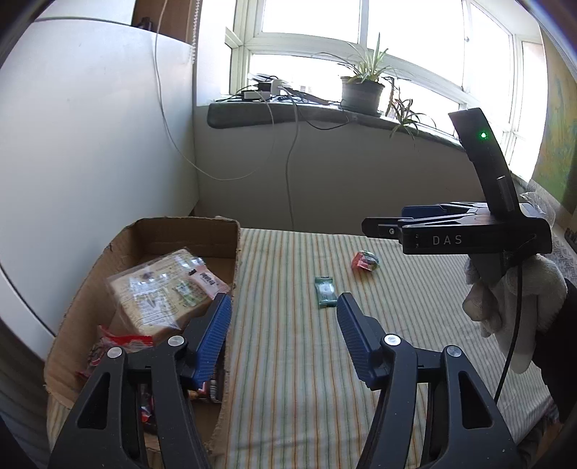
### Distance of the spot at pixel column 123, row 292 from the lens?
17.0 centimeters.

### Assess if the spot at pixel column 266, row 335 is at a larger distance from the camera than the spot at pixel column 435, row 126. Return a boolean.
false

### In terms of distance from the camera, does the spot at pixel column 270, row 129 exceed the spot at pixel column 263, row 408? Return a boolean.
true

